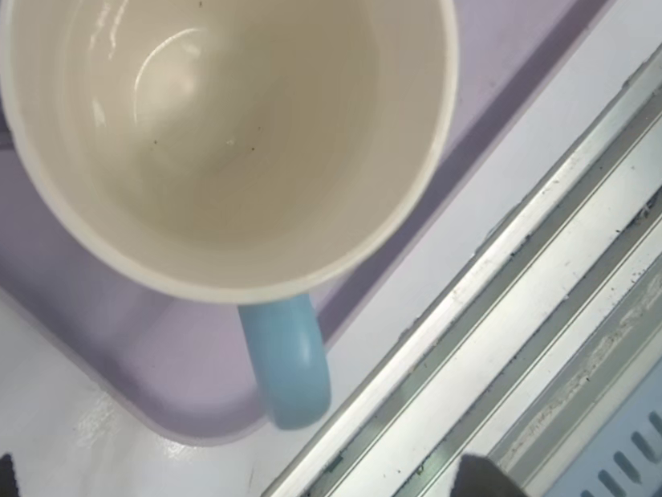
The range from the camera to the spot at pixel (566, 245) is 245 millimetres.
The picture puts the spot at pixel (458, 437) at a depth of 243 millimetres.
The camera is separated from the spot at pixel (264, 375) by 114 millimetres.
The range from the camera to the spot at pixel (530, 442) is 251 millimetres.
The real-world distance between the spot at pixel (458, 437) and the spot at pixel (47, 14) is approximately 215 millimetres.
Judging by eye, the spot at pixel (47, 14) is 90 millimetres from the camera.
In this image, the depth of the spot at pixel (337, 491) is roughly 231 millimetres.
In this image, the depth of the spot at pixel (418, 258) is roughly 225 millimetres.
